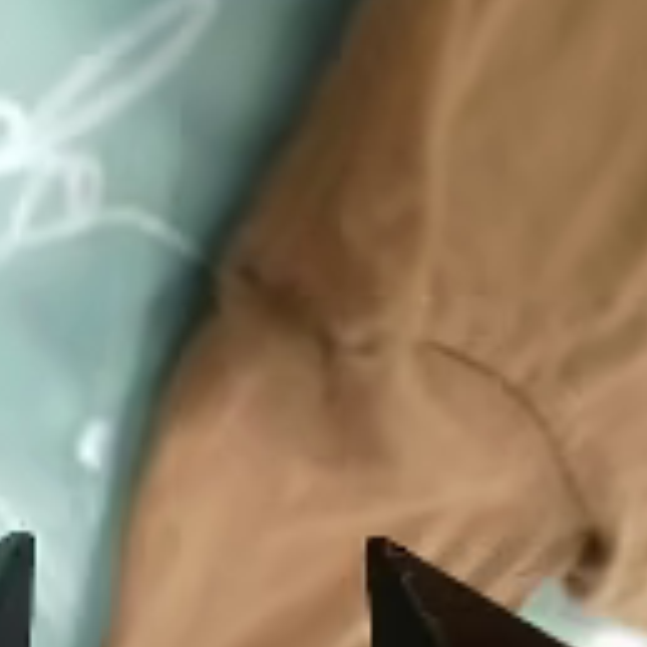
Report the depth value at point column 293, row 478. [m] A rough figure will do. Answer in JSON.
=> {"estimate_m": 0.24}
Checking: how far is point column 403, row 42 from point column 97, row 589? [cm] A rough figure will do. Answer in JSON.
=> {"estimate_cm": 11}
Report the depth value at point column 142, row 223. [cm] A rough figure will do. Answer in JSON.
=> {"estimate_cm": 17}
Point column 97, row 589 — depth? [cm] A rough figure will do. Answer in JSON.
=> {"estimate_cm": 21}
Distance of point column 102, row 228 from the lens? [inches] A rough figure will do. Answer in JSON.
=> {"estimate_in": 6}
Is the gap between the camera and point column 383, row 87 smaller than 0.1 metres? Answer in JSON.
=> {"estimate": false}
